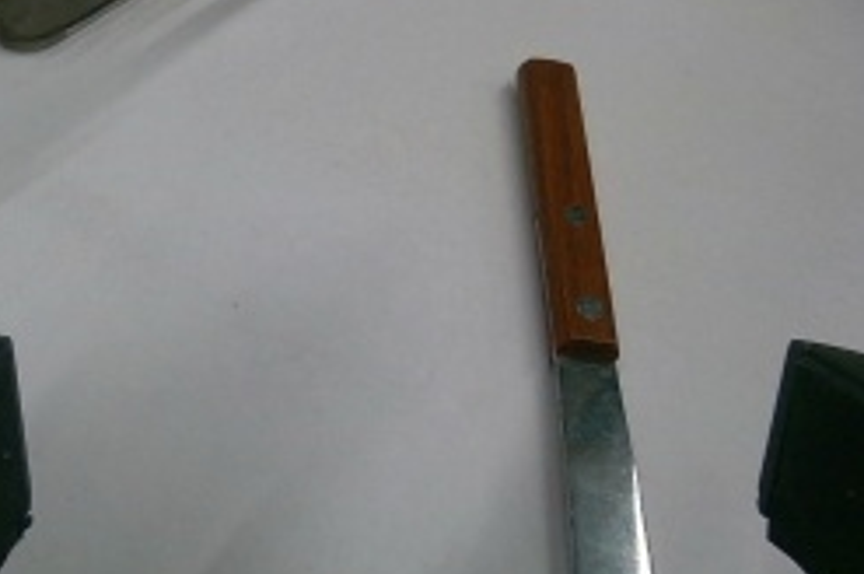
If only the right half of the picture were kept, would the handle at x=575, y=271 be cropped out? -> no
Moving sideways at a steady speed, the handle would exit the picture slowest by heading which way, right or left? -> left
